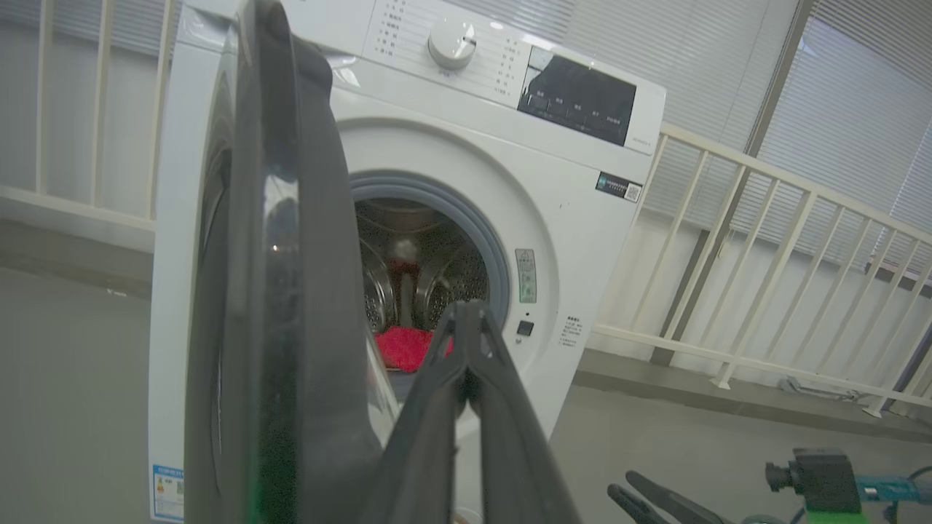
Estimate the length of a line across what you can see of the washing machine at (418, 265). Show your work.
Physical size ≈ 57.3 cm
Edges: (155, 254), (610, 274)
Apparent size = sqrt((610 - 155)^2 + (274 - 254)^2) = 455 px
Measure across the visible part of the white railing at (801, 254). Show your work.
Physical size ≈ 81.1 cm
Edges: (756, 369), (828, 188)
Apparent size = sqrt((828 - 756)^2 + (369 - 188)^2) = 195 px
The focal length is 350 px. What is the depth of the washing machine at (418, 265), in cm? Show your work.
Distance = focal length * physical size / apparent size = 350 * 57.3 / 455 = 44.1 cm
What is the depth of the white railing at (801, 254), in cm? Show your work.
Distance = focal length * physical size / apparent size = 350 * 81.1 / 195 = 145.6 cm
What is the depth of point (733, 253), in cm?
149.8
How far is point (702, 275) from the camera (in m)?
1.512
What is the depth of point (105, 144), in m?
1.043
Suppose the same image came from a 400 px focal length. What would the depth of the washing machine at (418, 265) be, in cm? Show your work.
Distance = focal length * physical size / apparent size = 400 * 57.3 / 455 = 50.4 cm
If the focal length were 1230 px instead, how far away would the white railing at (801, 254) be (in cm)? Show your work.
Distance = focal length * physical size / apparent size = 1230 * 81.1 / 195 = 511.6 cm
